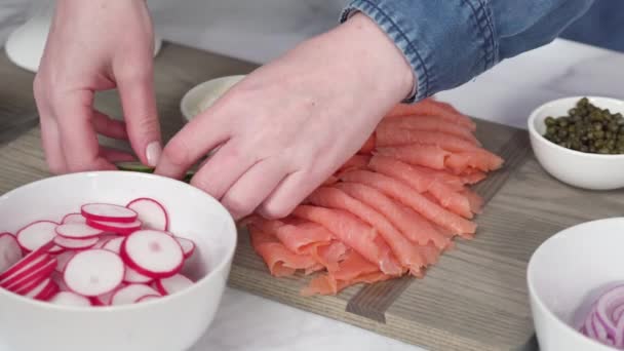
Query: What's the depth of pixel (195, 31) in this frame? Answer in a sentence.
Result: Pixel (195, 31) sits about 146.1 cm away.
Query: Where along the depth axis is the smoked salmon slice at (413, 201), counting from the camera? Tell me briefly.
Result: Somewhere near 109.4 cm.
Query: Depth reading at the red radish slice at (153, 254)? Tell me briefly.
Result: Roughly 93.6 cm from the viewpoint.
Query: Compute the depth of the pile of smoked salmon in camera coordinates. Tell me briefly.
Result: Roughly 107.7 cm.
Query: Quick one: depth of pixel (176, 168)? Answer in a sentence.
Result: The depth is 101.3 cm.
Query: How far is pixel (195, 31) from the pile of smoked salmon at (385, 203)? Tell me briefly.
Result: About 44.8 cm, straight-line.
